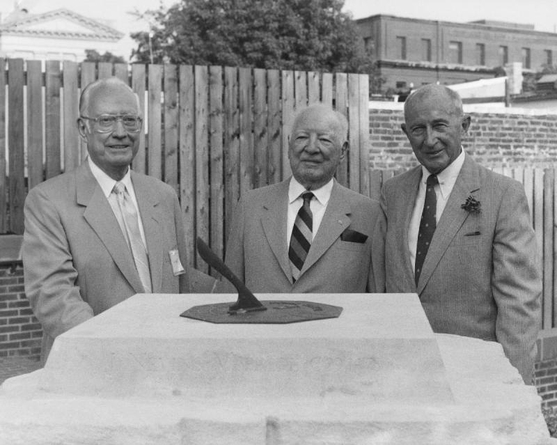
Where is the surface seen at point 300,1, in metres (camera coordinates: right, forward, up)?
(0.86, 32.19, 8.71)

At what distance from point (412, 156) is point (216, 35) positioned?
19526 mm

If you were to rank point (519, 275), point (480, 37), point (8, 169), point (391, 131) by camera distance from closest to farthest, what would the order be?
point (519, 275) < point (8, 169) < point (391, 131) < point (480, 37)

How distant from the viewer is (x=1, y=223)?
6.89 m

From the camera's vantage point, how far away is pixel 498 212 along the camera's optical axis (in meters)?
3.13

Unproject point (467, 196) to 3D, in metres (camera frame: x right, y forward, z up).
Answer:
(0.73, 3.17, 0.10)

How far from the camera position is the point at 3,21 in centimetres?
5909

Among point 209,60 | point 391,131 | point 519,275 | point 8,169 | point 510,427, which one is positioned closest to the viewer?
point 510,427

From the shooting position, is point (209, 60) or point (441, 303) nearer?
point (441, 303)

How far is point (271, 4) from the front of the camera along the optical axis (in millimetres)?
31000

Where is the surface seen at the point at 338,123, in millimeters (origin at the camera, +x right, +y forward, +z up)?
(258, 3545, 428)

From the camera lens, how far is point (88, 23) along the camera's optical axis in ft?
196

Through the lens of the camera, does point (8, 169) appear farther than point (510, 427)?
Yes

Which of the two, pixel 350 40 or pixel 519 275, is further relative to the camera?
pixel 350 40

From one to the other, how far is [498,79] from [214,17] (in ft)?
35.2

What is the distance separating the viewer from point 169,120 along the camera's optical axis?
734cm

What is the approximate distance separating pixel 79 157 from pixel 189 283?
3.92 meters

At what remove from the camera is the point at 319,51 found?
3159 cm

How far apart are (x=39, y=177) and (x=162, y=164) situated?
3.58 feet

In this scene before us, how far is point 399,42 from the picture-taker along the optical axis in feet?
194

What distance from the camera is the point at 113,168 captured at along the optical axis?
3193mm

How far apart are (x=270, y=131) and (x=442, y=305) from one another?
480 cm

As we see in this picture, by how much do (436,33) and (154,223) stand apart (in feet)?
200
